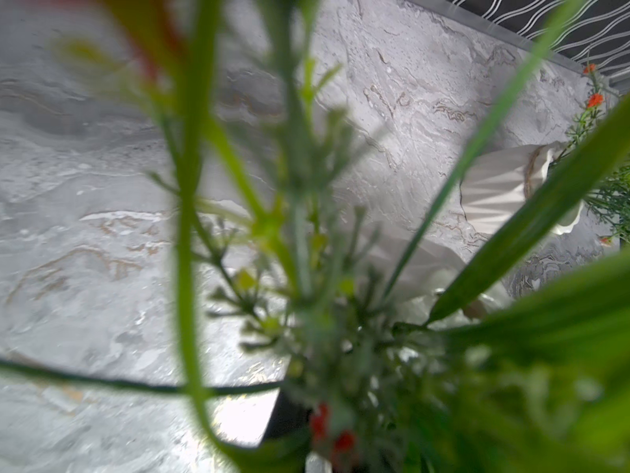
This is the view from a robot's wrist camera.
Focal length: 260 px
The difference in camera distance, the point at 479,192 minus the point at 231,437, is 7.5 cm.
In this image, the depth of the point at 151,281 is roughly 17.9 cm.
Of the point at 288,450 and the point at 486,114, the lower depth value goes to the point at 288,450.
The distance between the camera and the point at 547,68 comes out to 37.4 cm.
